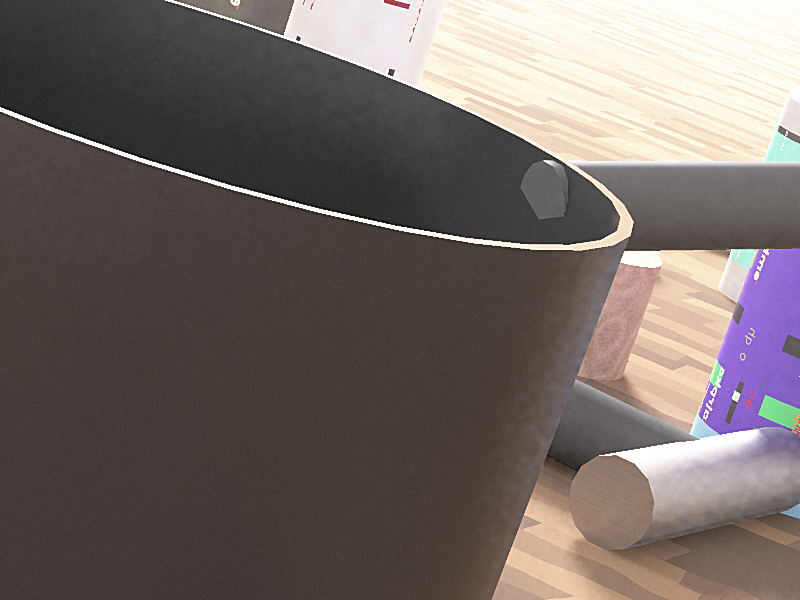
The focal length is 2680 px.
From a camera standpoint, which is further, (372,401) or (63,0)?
(63,0)

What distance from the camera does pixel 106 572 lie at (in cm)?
51.0

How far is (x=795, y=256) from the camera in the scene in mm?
834

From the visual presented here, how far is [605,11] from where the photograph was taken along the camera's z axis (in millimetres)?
2074

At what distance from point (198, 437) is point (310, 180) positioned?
0.614ft

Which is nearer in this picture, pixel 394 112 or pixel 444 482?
pixel 444 482

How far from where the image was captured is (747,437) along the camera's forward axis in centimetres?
81.1

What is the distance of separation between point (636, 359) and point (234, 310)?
49.9 centimetres

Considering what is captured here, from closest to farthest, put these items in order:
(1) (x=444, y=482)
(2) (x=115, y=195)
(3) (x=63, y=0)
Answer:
(2) (x=115, y=195)
(1) (x=444, y=482)
(3) (x=63, y=0)

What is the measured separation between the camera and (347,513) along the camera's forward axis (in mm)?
523

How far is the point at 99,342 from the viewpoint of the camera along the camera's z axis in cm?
49.7

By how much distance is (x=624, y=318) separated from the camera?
0.930m

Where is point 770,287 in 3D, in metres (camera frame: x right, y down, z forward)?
(0.117, -0.004, 0.841)

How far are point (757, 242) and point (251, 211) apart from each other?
0.204 m

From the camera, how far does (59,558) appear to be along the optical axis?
0.509m

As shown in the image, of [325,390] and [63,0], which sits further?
[63,0]

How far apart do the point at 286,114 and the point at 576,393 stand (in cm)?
16.7

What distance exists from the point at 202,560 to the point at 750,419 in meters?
0.362

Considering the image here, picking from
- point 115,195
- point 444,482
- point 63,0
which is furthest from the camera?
point 63,0

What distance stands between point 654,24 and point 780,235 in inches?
57.24

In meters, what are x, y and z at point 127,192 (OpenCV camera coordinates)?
(-0.050, -0.020, 0.490)

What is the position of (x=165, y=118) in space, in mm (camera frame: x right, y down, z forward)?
(-60, -46, 684)

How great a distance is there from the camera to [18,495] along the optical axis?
0.506 m
